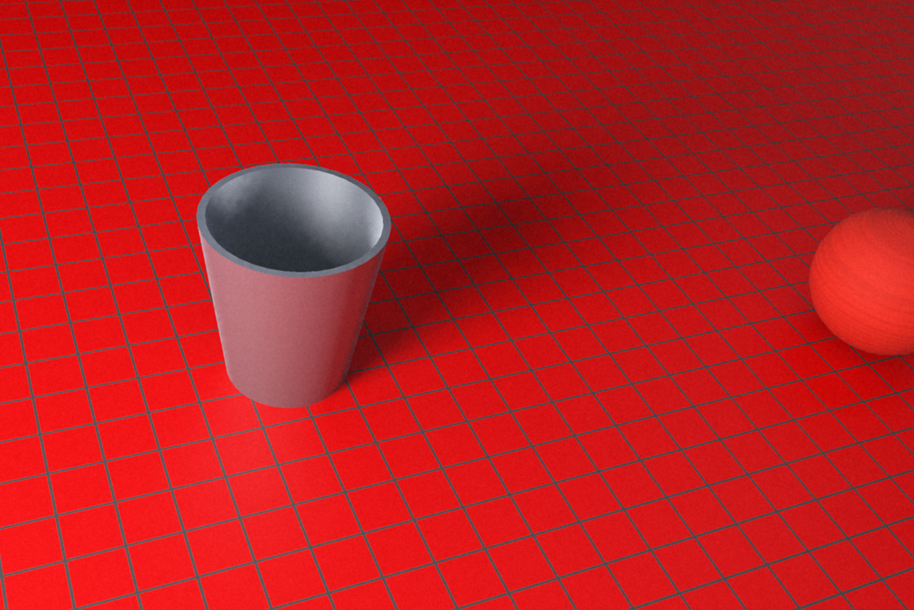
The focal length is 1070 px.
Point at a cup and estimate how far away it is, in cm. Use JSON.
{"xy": [290, 312], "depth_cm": 38.1}
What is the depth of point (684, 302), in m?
0.512
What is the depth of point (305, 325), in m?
0.387
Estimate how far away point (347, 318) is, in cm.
39.7
